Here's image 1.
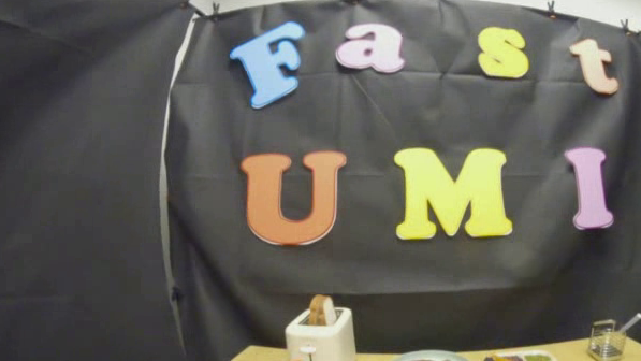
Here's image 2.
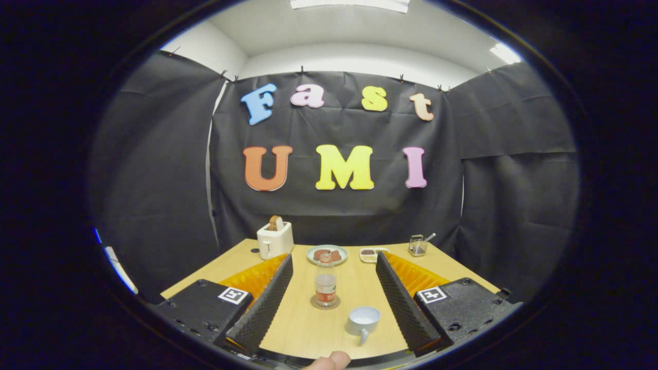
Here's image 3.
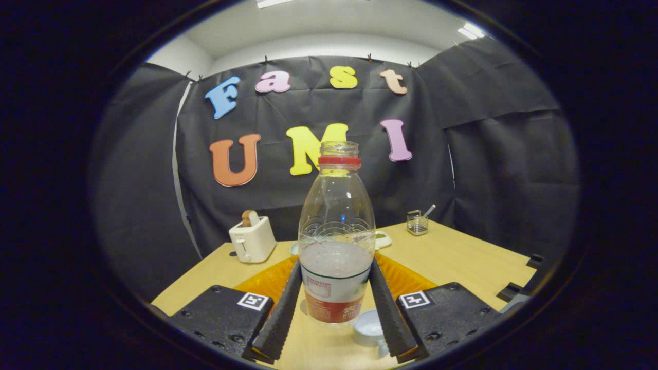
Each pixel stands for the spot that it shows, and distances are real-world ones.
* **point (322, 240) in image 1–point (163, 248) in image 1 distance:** 52.1 centimetres
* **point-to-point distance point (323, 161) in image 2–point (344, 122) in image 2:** 32.6 centimetres
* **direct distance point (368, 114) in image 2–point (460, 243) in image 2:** 129.7 centimetres
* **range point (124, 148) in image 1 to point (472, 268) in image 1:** 110.2 centimetres
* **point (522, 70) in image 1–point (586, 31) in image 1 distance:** 47.0 centimetres
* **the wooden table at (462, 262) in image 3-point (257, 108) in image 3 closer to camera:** the wooden table at (462, 262) in image 3
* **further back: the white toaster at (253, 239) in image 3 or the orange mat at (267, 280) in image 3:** the white toaster
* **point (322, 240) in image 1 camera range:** 100.0 centimetres
